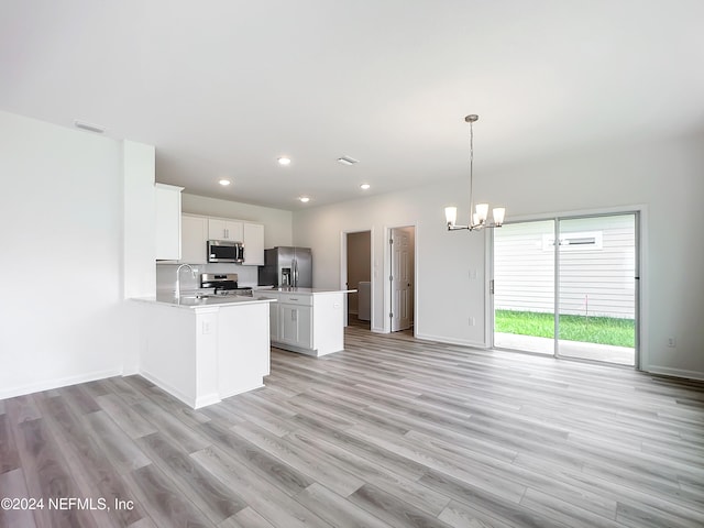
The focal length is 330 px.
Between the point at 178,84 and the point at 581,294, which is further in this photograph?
the point at 581,294

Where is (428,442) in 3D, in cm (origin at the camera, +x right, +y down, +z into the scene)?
(54, 127, 235)

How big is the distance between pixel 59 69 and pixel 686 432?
537 cm

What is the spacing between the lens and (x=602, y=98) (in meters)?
2.85

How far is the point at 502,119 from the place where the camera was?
3.24 m

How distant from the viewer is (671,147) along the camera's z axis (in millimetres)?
3818

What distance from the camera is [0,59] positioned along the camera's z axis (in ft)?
7.55

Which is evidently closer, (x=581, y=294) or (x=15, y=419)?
(x=15, y=419)

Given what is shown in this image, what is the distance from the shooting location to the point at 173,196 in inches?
166

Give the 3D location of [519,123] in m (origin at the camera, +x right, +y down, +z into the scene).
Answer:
(1.69, -1.41, 3.34)

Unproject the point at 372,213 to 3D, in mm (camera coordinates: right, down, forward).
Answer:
(409, -1006, 6672)

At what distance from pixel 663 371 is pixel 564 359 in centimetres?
99

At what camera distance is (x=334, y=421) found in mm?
2676

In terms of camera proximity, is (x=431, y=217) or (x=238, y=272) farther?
(x=238, y=272)

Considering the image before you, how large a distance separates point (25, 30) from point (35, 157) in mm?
1763

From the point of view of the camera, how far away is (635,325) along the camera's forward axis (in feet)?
13.4

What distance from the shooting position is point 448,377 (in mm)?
3779

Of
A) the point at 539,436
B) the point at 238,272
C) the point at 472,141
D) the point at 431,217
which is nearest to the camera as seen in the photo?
the point at 539,436

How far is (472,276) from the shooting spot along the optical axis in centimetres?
526

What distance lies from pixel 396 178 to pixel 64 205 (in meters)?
4.27

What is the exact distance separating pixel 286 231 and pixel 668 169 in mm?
6909

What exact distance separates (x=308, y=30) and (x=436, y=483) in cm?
281

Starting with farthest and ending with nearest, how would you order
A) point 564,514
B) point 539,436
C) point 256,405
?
point 256,405 → point 539,436 → point 564,514
